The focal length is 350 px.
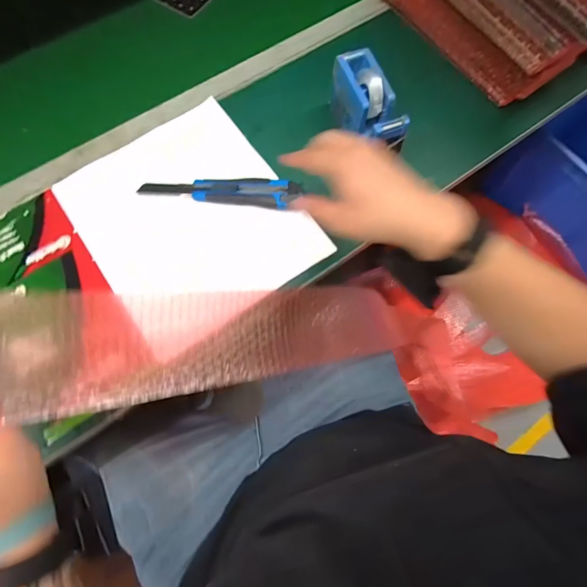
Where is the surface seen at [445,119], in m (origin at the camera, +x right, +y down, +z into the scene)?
(0.256, -0.293, 0.597)

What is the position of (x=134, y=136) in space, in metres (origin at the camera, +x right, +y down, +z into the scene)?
(-0.222, -0.219, 0.494)

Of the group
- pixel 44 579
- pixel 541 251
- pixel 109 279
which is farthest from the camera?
pixel 541 251

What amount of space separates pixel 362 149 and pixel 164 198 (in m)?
0.276

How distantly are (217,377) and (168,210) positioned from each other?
0.230m

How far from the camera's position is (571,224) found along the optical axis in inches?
44.72

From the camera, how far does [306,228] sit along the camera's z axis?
1.462 ft

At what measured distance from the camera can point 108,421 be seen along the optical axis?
383mm

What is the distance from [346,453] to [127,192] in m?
0.411

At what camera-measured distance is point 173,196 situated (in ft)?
1.511

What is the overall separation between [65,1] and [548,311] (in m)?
1.082

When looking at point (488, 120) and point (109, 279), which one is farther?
point (488, 120)

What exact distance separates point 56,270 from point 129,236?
0.095 m

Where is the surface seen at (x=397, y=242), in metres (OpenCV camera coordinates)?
(0.093, -0.045, 0.315)

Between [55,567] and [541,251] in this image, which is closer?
[55,567]

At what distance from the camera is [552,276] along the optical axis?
305mm

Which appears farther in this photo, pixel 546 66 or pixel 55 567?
pixel 546 66

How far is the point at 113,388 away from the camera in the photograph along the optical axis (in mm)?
311

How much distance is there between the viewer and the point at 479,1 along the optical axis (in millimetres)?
463

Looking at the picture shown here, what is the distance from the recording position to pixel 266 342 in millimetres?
406

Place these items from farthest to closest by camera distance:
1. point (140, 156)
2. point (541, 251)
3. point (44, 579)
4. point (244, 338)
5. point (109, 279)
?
point (541, 251), point (140, 156), point (109, 279), point (244, 338), point (44, 579)

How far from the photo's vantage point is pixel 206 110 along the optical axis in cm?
50.7

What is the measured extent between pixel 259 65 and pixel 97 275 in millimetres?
380
